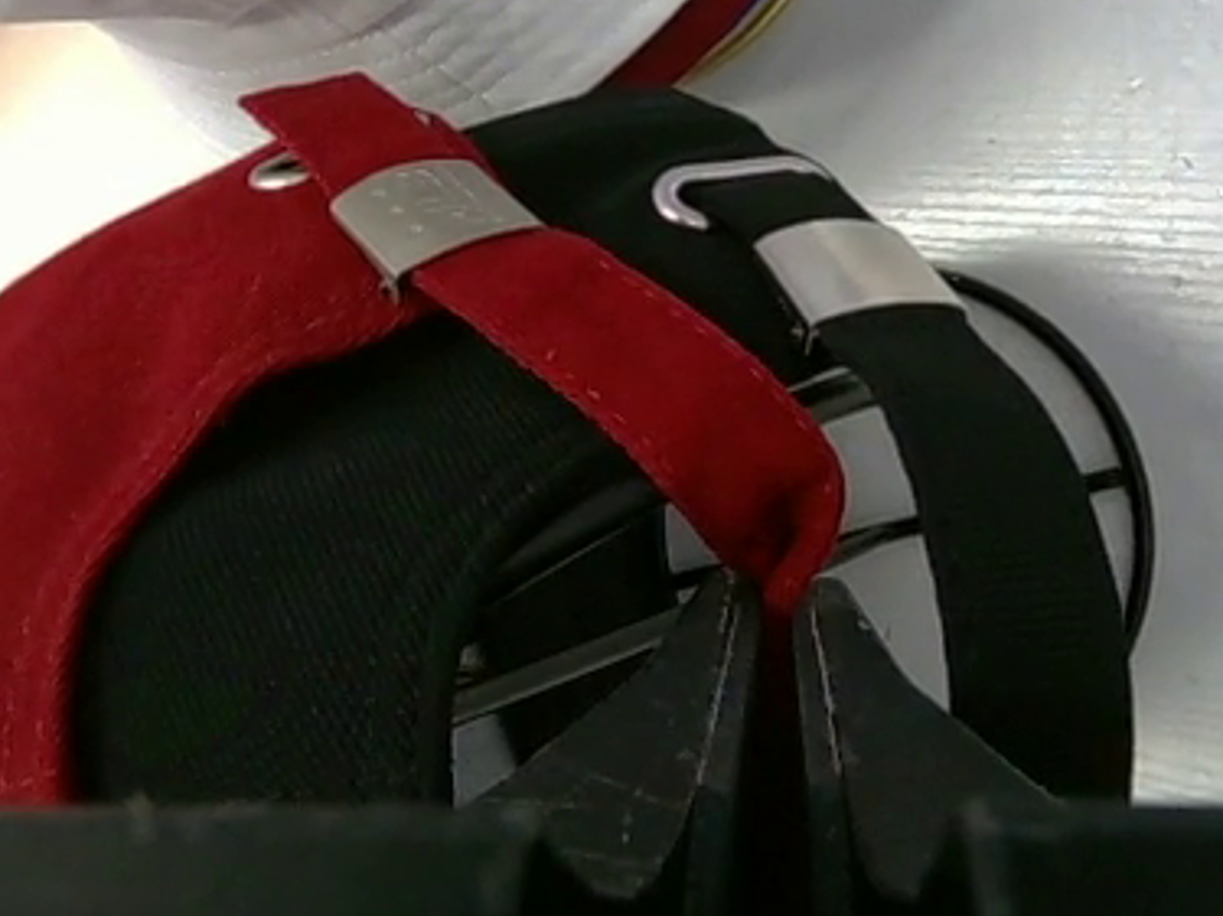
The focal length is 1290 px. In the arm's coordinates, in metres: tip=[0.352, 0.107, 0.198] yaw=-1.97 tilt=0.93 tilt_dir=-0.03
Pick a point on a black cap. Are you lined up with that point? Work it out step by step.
Black cap: at (265, 585)
Going straight down, the gripper lands at: (1104, 477)
Offset right in the image ~ -0.038 m
Offset up in the image ~ 0.001 m
Image right, in the arm's axes = (cos(yaw), sin(yaw)) = (cos(-1.97), sin(-1.97)) = (-0.389, -0.921)
Image up, in the arm's axes = (-sin(yaw), cos(yaw)) = (0.921, -0.389)
Move = offset right * image right + offset up * image up = -0.038 * (-0.389, -0.921) + 0.001 * (0.921, -0.389) = (0.016, 0.035) m
Target = tip + move = (0.352, 0.107) + (0.016, 0.035) = (0.368, 0.142) m
Distance to move = sqrt(0.016**2 + 0.035**2) = 0.038 m
Lined up (within 0.02 m)? 0.038 >= 0.02, so no
